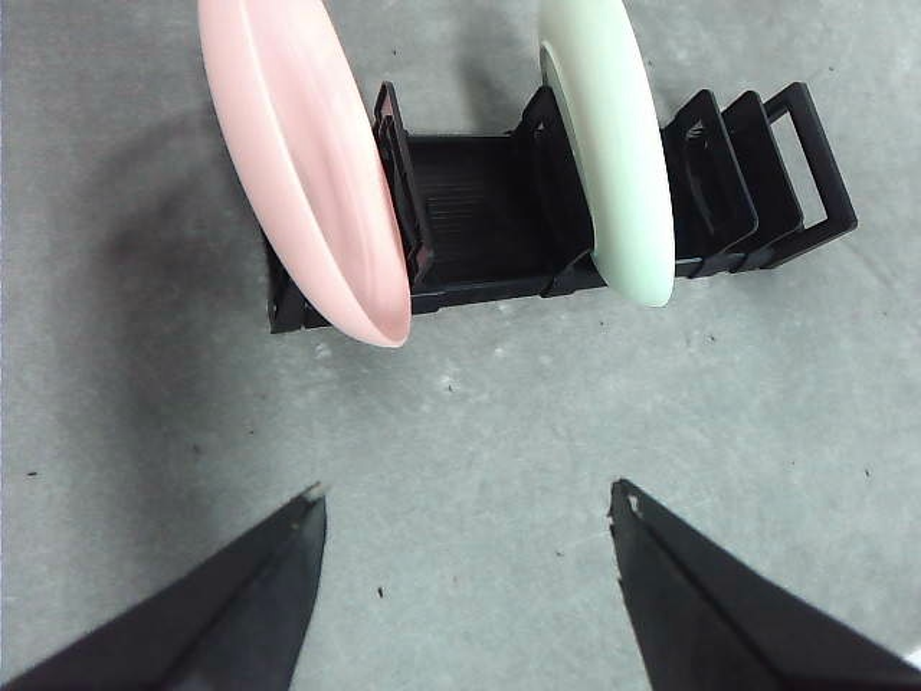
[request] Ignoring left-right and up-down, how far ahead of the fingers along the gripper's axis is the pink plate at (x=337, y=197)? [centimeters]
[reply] Estimated 26 centimeters.
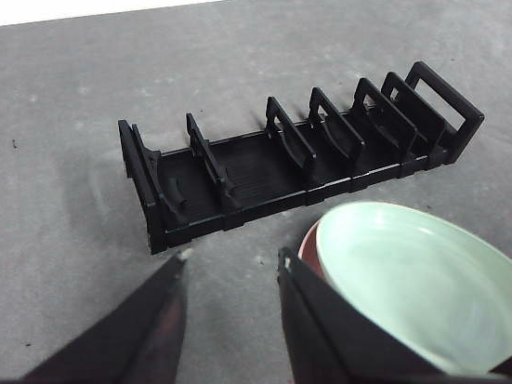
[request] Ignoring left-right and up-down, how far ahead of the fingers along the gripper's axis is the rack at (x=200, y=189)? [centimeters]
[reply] Estimated 33 centimeters.
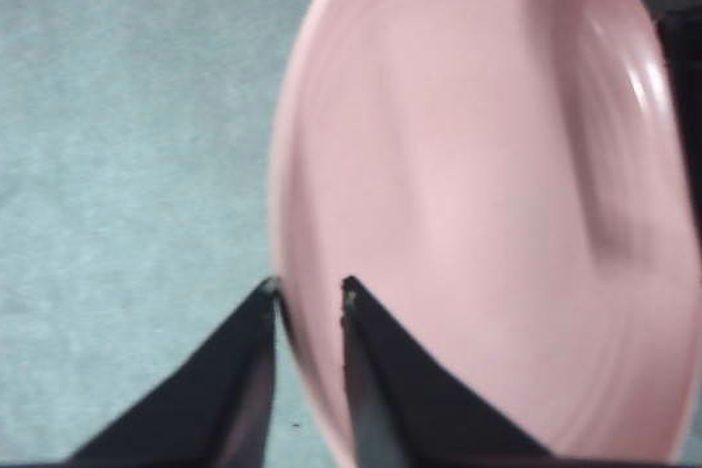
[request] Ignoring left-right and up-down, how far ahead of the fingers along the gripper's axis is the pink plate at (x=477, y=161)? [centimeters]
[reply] Estimated 7 centimeters.
